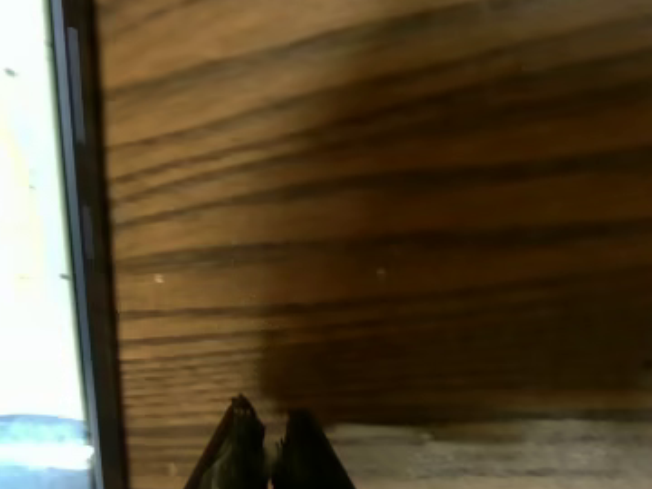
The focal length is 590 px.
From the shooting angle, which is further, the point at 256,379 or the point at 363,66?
the point at 256,379

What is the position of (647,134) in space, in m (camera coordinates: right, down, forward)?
(0.042, -0.015, 0.080)

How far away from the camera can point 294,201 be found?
0.10 metres

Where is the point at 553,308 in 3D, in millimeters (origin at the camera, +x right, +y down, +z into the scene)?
(33, 9, 89)

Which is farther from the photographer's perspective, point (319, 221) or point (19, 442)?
point (19, 442)

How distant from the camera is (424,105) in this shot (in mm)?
86

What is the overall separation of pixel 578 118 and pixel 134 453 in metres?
0.10

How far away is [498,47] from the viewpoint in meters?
0.08

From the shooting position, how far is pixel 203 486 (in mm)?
66

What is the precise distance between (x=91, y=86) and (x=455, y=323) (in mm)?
72

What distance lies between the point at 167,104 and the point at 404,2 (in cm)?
4.2

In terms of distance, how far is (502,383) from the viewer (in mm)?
95

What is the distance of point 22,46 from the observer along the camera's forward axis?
9.1 cm

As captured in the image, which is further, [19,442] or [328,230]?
[19,442]

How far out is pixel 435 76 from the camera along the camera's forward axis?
8.5 cm

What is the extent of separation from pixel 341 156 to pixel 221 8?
30 millimetres

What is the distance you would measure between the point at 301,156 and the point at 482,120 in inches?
1.09

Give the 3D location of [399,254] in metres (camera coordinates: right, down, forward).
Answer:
(0.011, 0.001, 0.093)

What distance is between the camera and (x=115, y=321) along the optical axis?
0.11m

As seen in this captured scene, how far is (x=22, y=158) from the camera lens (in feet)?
0.32
